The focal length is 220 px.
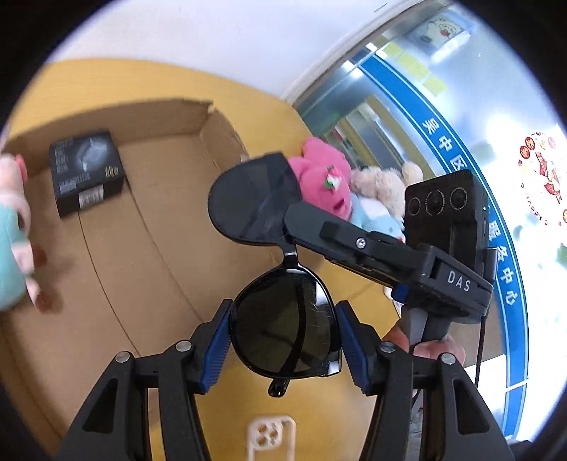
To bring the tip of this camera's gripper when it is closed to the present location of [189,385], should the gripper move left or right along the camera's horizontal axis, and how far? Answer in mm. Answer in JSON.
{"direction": "left", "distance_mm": 34}

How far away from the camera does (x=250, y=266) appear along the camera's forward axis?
0.30 meters

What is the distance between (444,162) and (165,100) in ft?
2.37

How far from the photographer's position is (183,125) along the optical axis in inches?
12.14

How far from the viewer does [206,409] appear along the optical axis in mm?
174

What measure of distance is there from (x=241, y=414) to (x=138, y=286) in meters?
0.18

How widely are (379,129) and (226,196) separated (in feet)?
2.48

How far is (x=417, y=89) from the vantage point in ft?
1.62

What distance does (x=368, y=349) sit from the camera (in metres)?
0.07

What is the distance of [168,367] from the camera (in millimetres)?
61

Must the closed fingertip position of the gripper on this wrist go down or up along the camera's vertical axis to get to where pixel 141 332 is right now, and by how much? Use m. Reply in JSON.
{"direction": "down", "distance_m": 0.052}

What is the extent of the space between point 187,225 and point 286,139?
44.5 cm

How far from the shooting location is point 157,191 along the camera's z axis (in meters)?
0.25

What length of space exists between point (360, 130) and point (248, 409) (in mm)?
853

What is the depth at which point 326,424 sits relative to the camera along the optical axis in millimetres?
251

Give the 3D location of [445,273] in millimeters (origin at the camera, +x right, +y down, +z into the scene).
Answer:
(70, 12, 75)

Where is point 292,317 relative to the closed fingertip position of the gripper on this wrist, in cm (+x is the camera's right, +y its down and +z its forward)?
(0.4, 0.1, -2.8)

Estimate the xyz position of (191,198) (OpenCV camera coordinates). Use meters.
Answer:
(-0.131, -0.066, 0.282)

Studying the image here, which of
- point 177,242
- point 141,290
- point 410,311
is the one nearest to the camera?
point 410,311

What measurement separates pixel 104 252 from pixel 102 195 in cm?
6.7

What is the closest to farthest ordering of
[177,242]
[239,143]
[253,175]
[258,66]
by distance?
[253,175] → [177,242] → [239,143] → [258,66]

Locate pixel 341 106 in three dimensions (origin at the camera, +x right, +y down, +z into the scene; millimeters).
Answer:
(225, -553, 721)

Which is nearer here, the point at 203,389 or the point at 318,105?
the point at 203,389

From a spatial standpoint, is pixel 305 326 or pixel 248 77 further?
pixel 248 77

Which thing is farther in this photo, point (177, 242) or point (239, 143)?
point (239, 143)

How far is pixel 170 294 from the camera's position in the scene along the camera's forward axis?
211mm

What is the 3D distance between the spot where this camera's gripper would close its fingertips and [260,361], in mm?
41
